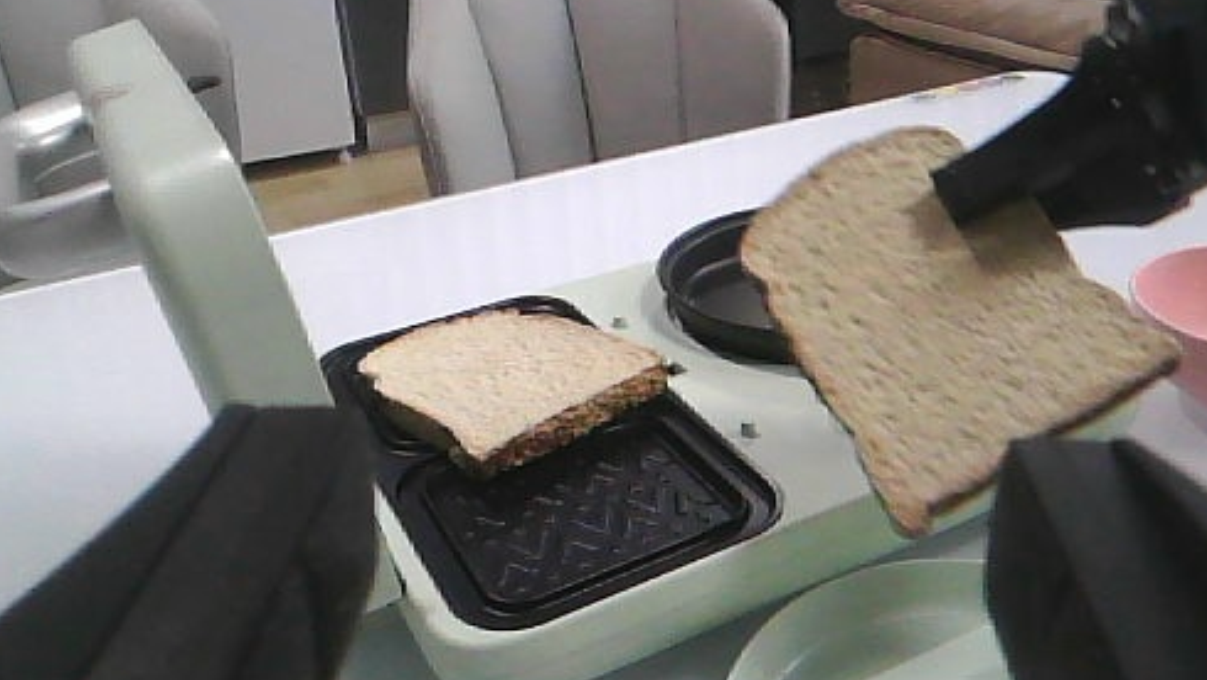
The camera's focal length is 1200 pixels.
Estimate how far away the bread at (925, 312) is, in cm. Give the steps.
True size ≈ 9.8 cm
Edge pixels: (815, 385), (1052, 230)
Size in pixels = √((1052 - 815)² + (385 - 230)²) = 283 px
Distance from the camera = focal length × true size / size in pixels = 1200 × 9.8 / 283 = 41.6 cm
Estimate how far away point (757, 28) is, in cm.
147.7
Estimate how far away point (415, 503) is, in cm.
49.2
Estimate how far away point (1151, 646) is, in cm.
8.2
